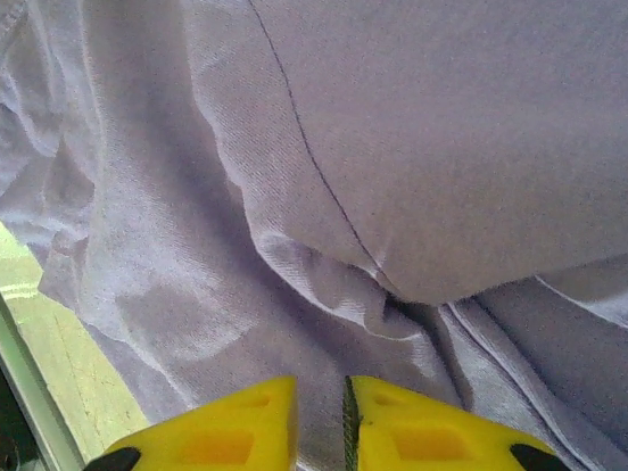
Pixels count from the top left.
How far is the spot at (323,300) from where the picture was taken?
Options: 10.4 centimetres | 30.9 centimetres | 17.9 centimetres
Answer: 10.4 centimetres
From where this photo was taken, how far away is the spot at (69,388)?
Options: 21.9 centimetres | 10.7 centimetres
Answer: 21.9 centimetres
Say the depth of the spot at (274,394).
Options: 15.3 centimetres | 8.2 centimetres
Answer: 8.2 centimetres
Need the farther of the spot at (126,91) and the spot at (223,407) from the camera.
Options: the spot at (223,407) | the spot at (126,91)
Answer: the spot at (126,91)
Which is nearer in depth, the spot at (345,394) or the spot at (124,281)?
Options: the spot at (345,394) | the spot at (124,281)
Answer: the spot at (345,394)
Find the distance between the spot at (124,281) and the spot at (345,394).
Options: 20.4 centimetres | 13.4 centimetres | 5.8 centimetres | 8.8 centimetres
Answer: 8.8 centimetres
